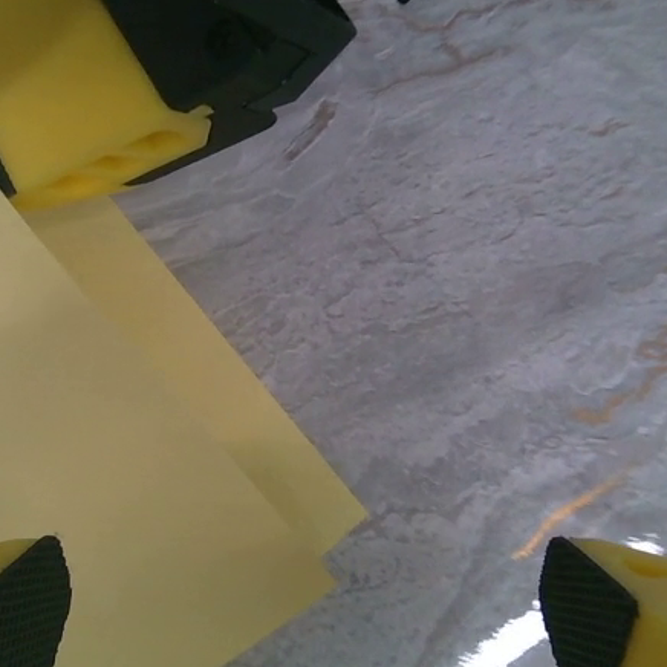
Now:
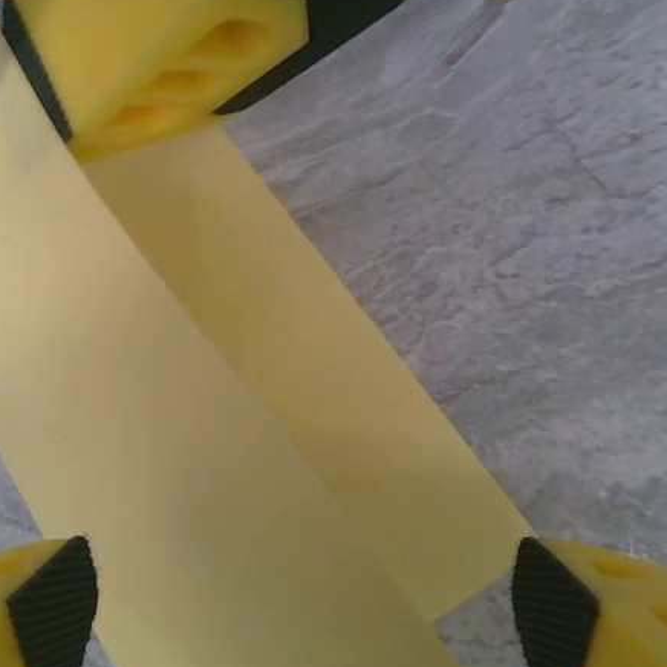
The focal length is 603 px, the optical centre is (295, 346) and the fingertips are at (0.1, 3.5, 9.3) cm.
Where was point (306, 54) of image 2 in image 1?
[200, 153]
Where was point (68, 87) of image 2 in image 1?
[14, 157]
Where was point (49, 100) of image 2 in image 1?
out of view
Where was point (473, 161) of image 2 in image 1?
[308, 231]
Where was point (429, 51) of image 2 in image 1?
[274, 148]
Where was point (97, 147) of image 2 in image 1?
[28, 202]
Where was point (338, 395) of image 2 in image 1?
[209, 409]
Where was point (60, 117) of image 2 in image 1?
[4, 178]
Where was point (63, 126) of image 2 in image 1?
[6, 185]
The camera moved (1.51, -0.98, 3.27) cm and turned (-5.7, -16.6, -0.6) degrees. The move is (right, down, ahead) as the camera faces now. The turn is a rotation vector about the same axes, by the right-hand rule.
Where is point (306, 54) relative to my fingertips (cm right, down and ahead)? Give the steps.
Match in image 1: (200, 153)
Lens distortion: small
Corrected for the turn = (200, 153) rotated by (5.7, 16.6, 0.6) degrees = (378, 85)
Disparity in x = 378 - 306 = 72 px
Pixels from centre = 378 - 295 = 83 px
Depth = (focal length × move right - pixels from centre × move ahead) / disparity = (603 × 1.51 - 83 × 3.27) / 72 = (910.53 - 271.41) / 72 = 639.12 / 72 = 8.9 cm
Right of the camera = (x - centre x) × depth / focal length = (306 - 295) × 8.9 / 603 = 0.2 cm
Down from the camera = (y - centre y) × depth / focal length = (54 - 346) × 8.9 / 603 = -4.3 cm
From the fingertips = (right, down, depth) - fingertips = (0.2, -4.3, 8.9) - (0.1, 3.5, 9.3) = (0.1, -7.8, -0.4) cm
Between the fingers? no
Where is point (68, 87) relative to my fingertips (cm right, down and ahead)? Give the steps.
Match in image 1: (14, 157)
Lens distortion: small
Corrected for the turn = (14, 157) rotated by (5.7, 16.6, 0.6) degrees = (202, 106)
Disparity in x = 202 - 68 = 134 px
Pixels from centre = 202 - 295 = -93 px
Depth = (focal length × move right - pixels from centre × move ahead) / disparity = (603 × 1.51 - (-93) × 3.27) / 134 = (910.53 - (-304.11)) / 134 = 1214.64 / 134 = 9.1 cm
Right of the camera = (x - centre x) × depth / focal length = (68 - 295) × 9.1 / 603 = -3.4 cm
Down from the camera = (y - centre y) × depth / focal length = (87 - 346) × 9.1 / 603 = -3.9 cm
From the fingertips = (right, down, depth) - fingertips = (-3.4, -3.9, 9.1) - (0.1, 3.5, 9.3) = (-3.5, -7.4, -0.2) cm
Between the fingers? no
